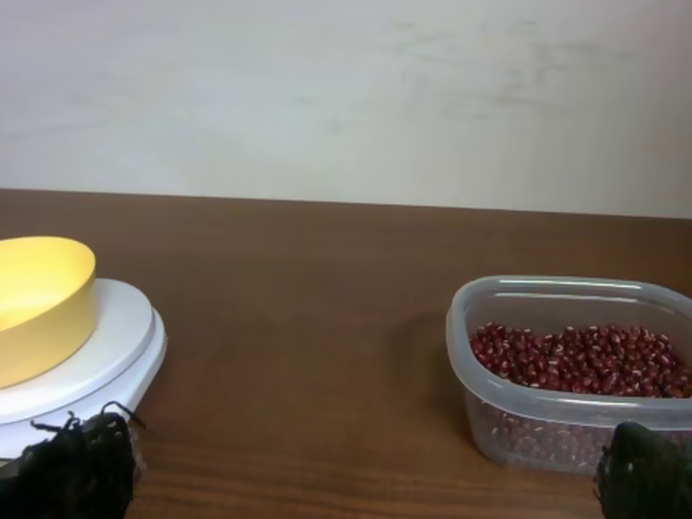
Prompt: How far away from the viewer does the surface at (643,301) sit? [m] Leave out the unit.
Response: 0.314

Prompt: Which is at less depth: the surface at (217,70) or the surface at (158,483)?
Response: surface at (158,483)

Prompt: What's the distance from my viewpoint to the surface at (332,238)? [m] Leave out the unit.
Response: 0.543

